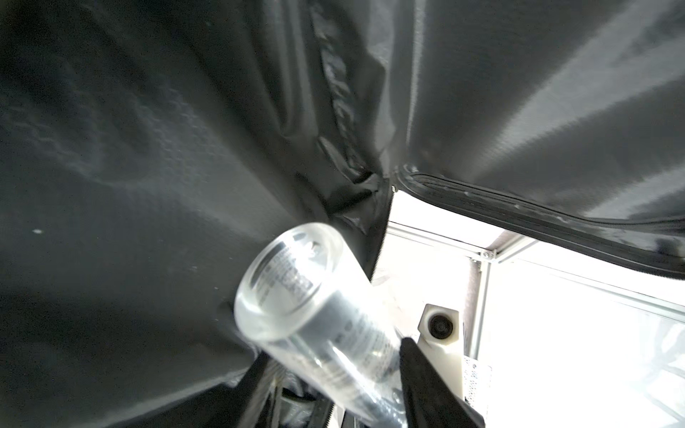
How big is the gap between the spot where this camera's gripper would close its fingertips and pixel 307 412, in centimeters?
23.0

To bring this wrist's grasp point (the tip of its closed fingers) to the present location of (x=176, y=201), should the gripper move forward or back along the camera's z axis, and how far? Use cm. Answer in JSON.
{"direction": "forward", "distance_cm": 4.1}

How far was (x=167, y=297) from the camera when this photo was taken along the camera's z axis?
0.481 ft

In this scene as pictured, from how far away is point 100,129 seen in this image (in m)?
0.09

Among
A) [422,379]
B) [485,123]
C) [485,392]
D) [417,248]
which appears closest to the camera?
[422,379]

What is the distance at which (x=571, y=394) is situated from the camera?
1.906ft

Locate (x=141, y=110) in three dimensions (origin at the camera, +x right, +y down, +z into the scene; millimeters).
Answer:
(-85, -41, 102)

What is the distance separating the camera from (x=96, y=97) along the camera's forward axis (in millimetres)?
89

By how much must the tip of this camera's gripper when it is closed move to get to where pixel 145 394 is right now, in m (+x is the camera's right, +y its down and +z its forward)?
(-0.103, 0.039, 0.033)

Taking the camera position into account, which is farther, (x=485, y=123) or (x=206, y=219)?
(x=485, y=123)

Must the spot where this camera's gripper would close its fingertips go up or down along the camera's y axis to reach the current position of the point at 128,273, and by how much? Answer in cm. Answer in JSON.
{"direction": "up", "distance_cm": 2.2}

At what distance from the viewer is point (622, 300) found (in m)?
0.62

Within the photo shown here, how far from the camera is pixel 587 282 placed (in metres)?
0.63

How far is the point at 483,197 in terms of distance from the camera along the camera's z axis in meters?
0.29

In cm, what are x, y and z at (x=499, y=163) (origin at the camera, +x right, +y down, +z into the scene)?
(15.4, -4.5, 23.5)

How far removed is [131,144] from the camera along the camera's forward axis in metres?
0.10

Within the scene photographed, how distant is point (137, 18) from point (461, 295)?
2.557ft

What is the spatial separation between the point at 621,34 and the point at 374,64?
13.0 centimetres

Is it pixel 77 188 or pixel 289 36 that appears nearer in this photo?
pixel 77 188

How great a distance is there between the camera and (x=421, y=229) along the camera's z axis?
2.453 feet

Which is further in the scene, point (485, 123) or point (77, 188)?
point (485, 123)

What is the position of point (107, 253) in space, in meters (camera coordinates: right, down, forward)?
(-0.110, 0.018, 0.113)

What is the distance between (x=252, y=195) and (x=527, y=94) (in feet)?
0.69

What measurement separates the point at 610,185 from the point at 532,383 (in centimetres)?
63.5

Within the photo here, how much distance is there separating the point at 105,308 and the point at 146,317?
2.2 centimetres

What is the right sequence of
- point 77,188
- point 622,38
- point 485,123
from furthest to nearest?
point 485,123 → point 622,38 → point 77,188

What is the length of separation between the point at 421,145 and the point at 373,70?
0.395ft
